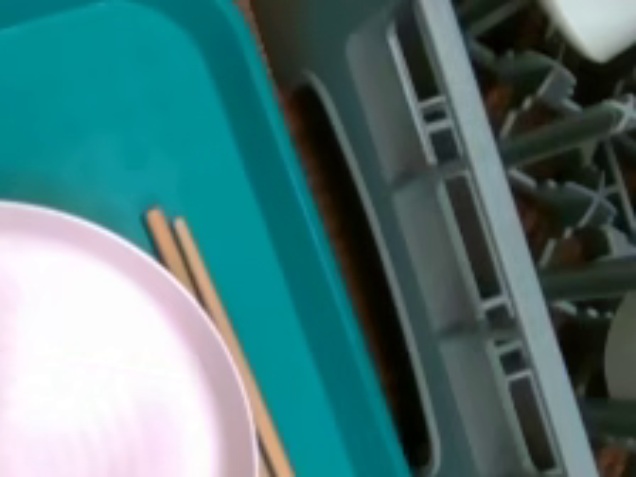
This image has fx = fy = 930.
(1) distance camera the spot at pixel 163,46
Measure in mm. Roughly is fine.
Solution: 348 mm
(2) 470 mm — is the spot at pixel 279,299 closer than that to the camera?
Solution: yes
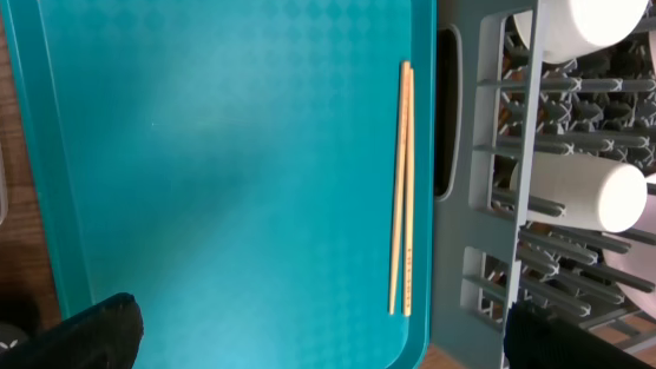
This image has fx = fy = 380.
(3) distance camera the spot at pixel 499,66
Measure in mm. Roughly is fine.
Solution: 298 mm
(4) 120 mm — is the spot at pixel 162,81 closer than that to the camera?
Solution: no
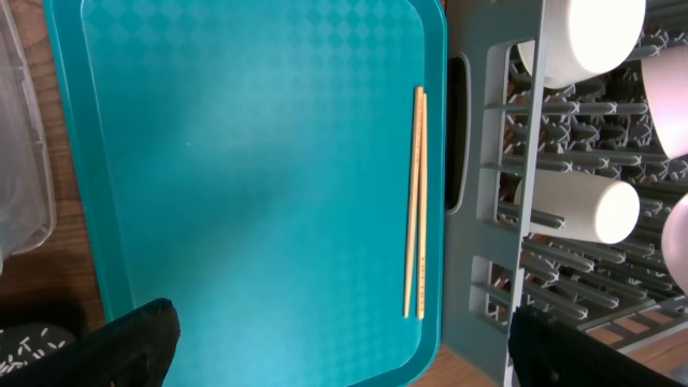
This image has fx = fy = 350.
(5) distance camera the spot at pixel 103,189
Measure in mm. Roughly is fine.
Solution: 247 mm
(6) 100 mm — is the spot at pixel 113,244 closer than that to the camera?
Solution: no
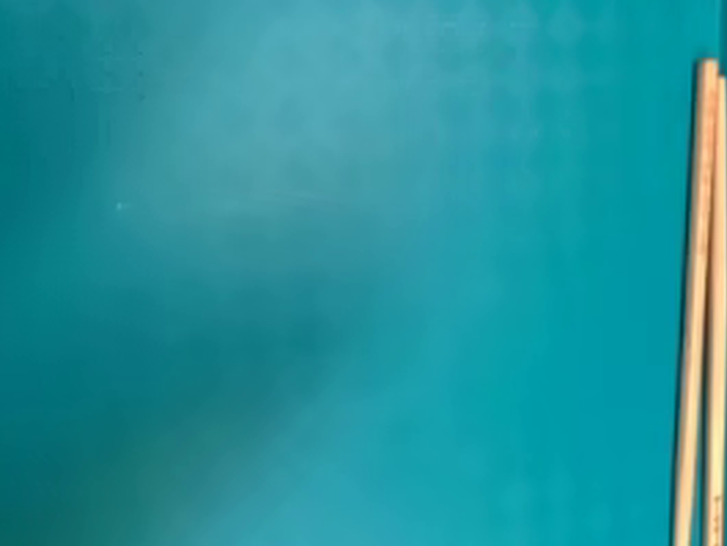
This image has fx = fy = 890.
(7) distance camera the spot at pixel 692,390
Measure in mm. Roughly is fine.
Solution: 338 mm
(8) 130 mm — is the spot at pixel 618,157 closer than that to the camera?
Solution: no
